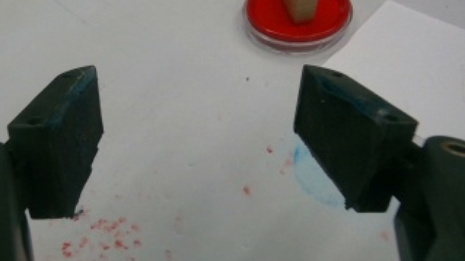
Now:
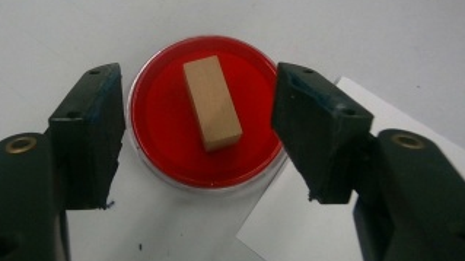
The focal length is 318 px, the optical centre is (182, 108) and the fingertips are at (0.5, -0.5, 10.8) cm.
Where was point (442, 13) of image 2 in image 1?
out of view
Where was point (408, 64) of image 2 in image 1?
out of view
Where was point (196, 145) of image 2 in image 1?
[287, 21]
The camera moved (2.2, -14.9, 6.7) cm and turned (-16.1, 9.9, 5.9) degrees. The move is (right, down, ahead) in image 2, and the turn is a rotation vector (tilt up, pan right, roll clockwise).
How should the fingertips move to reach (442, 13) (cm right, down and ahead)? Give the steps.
Same point in image 1: out of view, so can't triangulate
Depth ~ 17.8 cm
Right of the camera ~ 14.7 cm
Down from the camera ~ -5.4 cm
Offset = (right, down, depth) - fingertips = (14.7, -5.4, 17.8) - (0.5, -0.5, 10.8) = (14.2, -4.9, 7.0) cm
Would closing now pinch that exact spot? no
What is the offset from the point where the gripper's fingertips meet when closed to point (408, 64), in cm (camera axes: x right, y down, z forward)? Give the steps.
Same point in image 1: out of view, so can't triangulate
Depth ~ 16.9 cm
Right of the camera ~ 12.2 cm
Down from the camera ~ -2.3 cm
Offset = (right, down, depth) - fingertips = (12.2, -2.3, 16.9) - (0.5, -0.5, 10.8) = (11.7, -1.8, 6.1) cm
Would closing now pinch that exact spot? no
